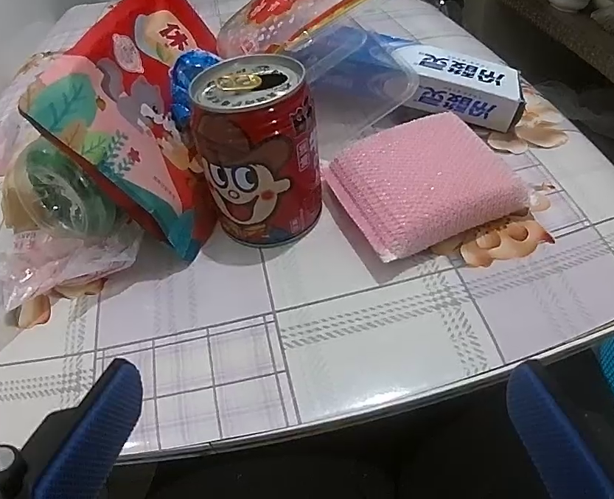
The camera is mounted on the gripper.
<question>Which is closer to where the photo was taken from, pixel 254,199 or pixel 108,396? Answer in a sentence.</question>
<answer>From the camera's viewpoint, the closer of pixel 254,199 and pixel 108,396 is pixel 108,396.</answer>
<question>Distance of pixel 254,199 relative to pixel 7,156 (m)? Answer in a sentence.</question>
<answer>The actual distance between pixel 7,156 and pixel 254,199 is close to 0.307 m.</answer>
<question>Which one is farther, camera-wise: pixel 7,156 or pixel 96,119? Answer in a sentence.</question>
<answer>Out of pixel 7,156 and pixel 96,119, the one further from the camera is pixel 7,156.</answer>
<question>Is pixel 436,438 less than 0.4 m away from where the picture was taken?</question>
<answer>yes</answer>
